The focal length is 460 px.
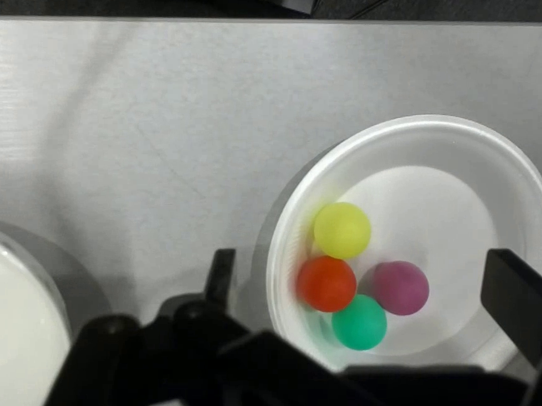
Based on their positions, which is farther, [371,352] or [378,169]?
[371,352]

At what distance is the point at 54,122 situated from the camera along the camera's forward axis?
29.1 centimetres

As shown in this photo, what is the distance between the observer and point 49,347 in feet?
1.000

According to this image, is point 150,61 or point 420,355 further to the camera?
point 420,355

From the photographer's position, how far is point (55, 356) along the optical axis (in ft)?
0.992

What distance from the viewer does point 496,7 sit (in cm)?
110.2

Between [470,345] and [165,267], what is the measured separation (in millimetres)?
244

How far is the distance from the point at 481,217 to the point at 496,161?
0.163ft

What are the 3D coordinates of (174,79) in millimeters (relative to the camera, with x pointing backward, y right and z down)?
(-299, -63, -80)

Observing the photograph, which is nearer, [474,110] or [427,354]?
[474,110]

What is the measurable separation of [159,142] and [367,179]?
149 millimetres

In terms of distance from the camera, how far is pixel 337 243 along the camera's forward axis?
30.6 cm

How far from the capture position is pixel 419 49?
32.4cm

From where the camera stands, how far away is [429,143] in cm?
33.1

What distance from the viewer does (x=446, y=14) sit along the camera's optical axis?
108.3cm

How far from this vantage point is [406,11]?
1.066m

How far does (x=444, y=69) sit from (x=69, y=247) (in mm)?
290

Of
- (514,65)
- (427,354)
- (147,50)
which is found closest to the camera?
(147,50)

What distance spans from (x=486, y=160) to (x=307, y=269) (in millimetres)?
152

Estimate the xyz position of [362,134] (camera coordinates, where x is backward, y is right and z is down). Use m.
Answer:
(-0.309, 0.061, -0.046)

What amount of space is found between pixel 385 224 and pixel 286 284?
88mm

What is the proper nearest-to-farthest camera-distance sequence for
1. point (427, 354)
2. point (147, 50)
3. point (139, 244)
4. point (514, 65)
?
point (147, 50)
point (139, 244)
point (514, 65)
point (427, 354)

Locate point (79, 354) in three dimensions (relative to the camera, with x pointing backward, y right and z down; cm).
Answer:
(-9.9, -4.1, 3.3)
